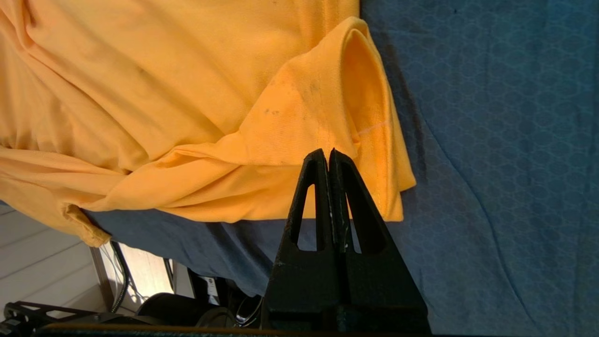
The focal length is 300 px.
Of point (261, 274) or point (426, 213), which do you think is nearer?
point (426, 213)

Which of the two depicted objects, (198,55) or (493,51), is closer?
(493,51)

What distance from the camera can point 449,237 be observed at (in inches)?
7.06

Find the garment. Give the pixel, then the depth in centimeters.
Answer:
(164,93), 21.5 centimeters

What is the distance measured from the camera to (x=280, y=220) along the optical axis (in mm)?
224

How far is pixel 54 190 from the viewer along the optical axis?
1.065ft

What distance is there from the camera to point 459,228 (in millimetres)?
175

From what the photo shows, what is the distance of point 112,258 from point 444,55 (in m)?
1.56

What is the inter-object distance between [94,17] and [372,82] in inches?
8.27

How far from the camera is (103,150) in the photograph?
0.888ft

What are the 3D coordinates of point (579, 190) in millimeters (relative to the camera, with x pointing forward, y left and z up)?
(139, -129, -10)

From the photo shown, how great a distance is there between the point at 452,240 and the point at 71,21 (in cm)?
31.5

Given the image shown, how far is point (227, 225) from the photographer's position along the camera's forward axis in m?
0.24

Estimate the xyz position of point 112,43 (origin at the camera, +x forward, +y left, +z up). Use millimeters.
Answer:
(216, 137, 90)

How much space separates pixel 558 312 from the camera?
16.6cm

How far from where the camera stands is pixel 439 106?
0.522 ft

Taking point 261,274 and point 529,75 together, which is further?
point 261,274

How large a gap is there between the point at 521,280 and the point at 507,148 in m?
0.08
